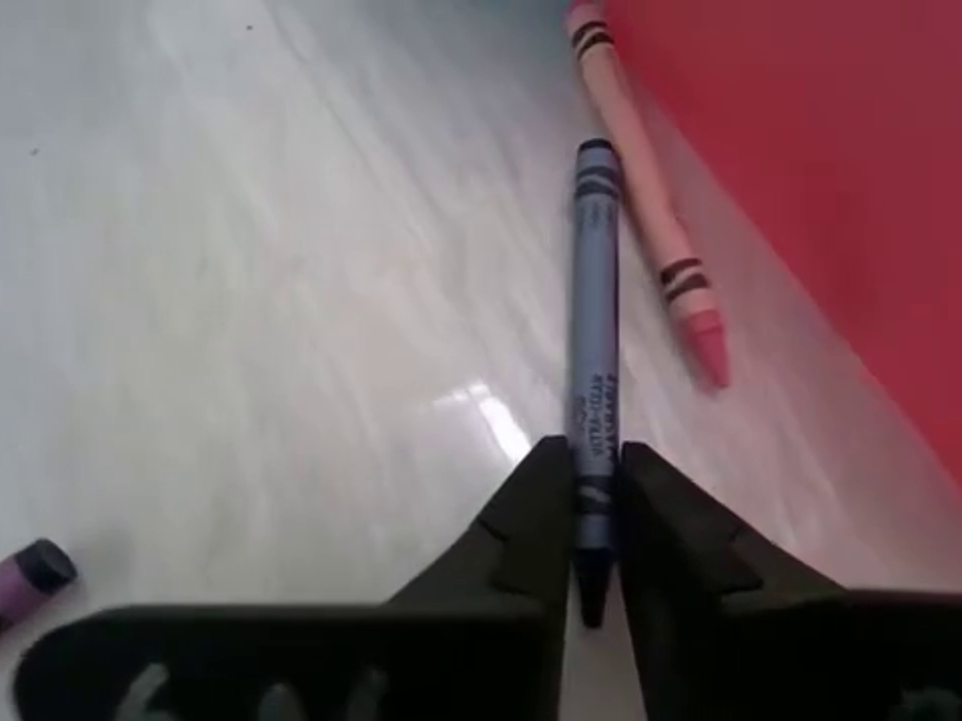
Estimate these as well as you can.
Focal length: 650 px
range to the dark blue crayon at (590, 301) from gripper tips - 2.9 centimetres.
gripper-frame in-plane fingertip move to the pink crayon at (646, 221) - Right by 1.1 centimetres / up by 3.9 centimetres.
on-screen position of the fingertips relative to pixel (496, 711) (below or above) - Above.
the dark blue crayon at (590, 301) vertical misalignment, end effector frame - Up by 2.8 centimetres.
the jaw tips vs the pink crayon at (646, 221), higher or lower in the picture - Lower.
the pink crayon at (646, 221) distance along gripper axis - 1.7 centimetres.
